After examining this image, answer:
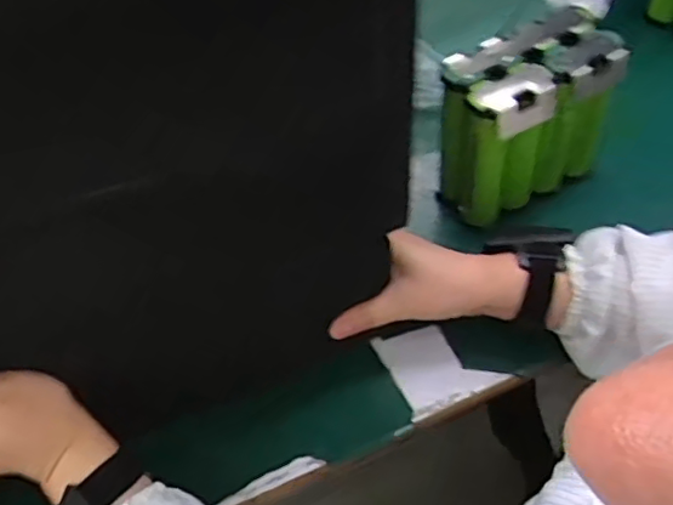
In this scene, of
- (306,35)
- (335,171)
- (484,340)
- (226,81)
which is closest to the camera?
(306,35)

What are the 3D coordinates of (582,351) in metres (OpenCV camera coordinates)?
(0.177, 0.071, 0.511)

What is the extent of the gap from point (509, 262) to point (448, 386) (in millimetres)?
106

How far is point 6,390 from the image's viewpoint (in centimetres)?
40.6

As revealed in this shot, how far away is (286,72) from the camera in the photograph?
1.130ft

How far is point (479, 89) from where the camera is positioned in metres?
0.526

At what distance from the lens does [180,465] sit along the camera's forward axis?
498mm

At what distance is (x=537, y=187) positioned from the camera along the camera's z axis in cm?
63.6

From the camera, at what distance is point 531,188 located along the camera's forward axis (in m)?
0.634

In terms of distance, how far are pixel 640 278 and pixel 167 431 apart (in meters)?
0.344

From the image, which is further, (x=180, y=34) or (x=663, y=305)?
(x=663, y=305)

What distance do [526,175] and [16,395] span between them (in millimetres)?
435

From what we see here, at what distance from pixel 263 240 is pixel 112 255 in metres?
0.091

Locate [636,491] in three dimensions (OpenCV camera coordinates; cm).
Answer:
(17.8, 14.2, 42.4)

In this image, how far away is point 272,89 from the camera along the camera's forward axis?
14.03 inches

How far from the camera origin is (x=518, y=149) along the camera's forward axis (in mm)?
598

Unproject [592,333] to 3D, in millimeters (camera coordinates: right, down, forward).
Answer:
(180, 57, 499)

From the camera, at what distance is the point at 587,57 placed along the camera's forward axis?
54.4 centimetres

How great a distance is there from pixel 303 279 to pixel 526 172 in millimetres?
263

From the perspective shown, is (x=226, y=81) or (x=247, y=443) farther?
(x=247, y=443)

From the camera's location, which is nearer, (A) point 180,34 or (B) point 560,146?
(A) point 180,34

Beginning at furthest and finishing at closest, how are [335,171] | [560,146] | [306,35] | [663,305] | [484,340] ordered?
[560,146]
[484,340]
[663,305]
[335,171]
[306,35]

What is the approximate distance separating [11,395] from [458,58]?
392mm
